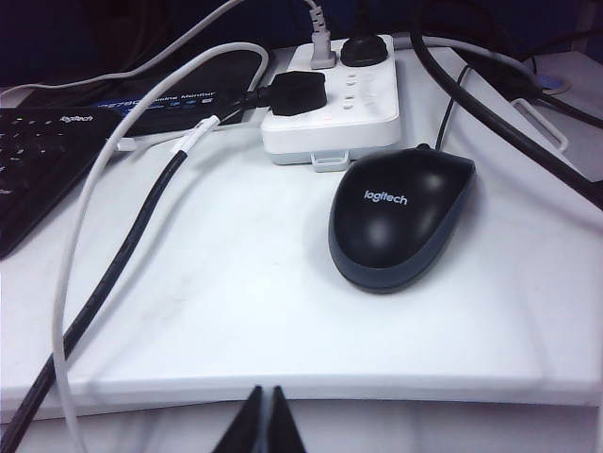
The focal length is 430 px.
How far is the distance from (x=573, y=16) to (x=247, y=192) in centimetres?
48.5

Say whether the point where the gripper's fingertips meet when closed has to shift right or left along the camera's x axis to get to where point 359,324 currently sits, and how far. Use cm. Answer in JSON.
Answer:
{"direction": "right", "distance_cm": 3.1}

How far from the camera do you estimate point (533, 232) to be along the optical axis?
0.691ft

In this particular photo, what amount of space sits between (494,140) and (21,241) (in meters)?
0.304

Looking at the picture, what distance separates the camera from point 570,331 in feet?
0.542

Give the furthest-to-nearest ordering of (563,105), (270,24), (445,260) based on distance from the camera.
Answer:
(270,24) > (563,105) > (445,260)

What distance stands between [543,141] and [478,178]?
6.1cm

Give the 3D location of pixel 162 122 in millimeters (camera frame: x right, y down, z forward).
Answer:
(-120, -85, 357)

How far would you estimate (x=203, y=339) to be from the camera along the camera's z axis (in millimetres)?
184

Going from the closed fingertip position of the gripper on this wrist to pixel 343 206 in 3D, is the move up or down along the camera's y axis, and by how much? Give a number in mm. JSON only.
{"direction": "up", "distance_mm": 46}

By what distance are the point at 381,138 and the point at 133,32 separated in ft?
0.967

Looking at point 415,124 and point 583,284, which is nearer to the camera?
point 583,284

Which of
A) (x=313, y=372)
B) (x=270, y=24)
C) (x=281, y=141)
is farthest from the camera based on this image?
(x=270, y=24)

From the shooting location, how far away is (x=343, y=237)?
18.9cm

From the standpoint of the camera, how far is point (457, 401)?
164mm

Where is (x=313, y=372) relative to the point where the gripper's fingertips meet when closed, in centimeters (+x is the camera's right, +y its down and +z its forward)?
(1.1, 2.0, 7.0)

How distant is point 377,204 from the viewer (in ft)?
0.622

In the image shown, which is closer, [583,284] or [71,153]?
[583,284]

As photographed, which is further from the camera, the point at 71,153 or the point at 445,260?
the point at 71,153

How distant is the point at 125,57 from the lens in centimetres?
42.8

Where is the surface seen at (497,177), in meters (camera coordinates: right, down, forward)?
(0.111, -0.027, 0.250)

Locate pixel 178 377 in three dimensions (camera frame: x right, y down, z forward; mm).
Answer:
(-51, 61, 172)

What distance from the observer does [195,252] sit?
231mm

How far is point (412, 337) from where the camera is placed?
17.2cm

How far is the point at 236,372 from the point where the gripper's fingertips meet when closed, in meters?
0.079

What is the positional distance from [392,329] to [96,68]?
0.441m

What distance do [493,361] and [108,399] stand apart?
154 millimetres
